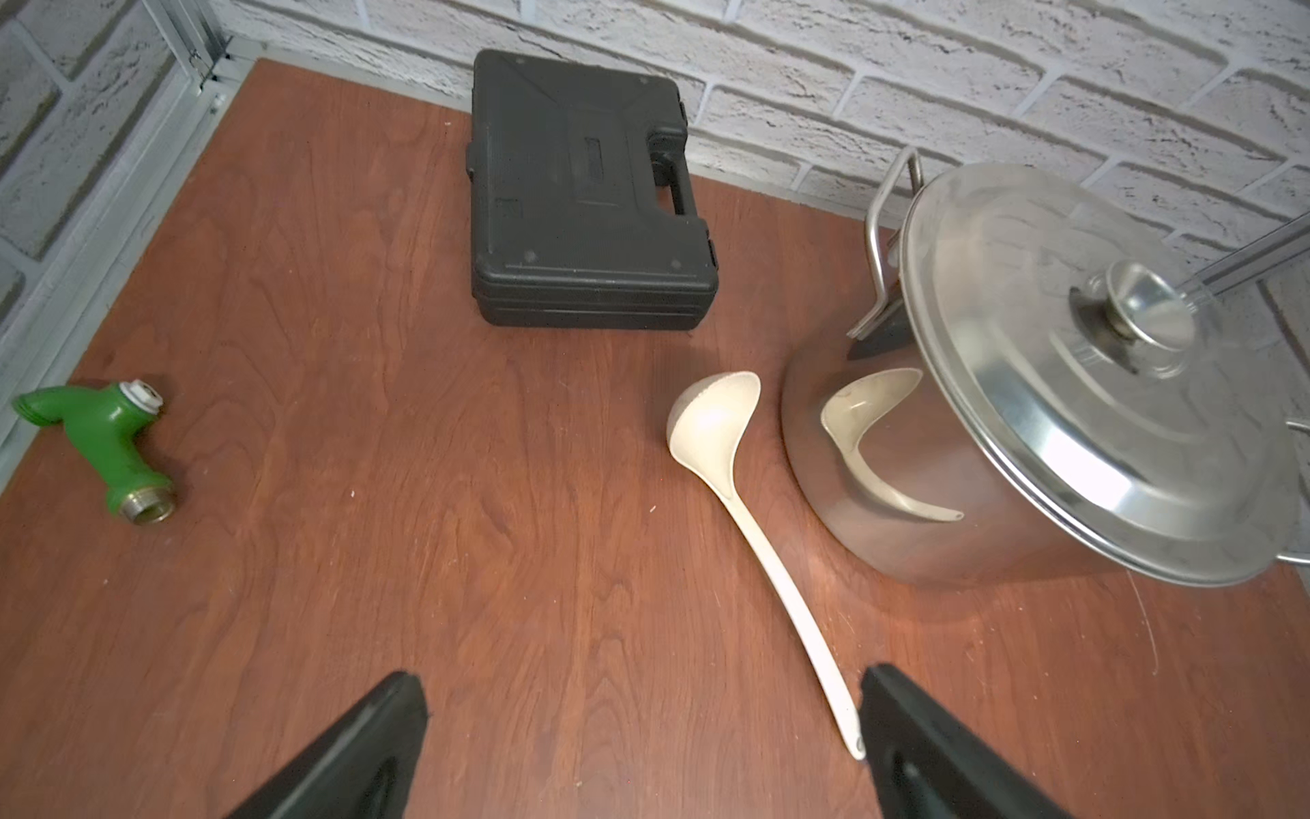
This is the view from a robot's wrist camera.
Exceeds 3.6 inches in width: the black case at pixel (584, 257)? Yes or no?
yes

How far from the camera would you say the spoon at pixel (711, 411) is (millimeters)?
~332 millimeters

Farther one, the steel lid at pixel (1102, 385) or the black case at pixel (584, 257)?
the black case

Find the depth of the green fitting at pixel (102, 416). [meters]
~0.263 meters

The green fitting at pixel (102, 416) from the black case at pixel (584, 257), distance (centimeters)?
~29.7 centimeters

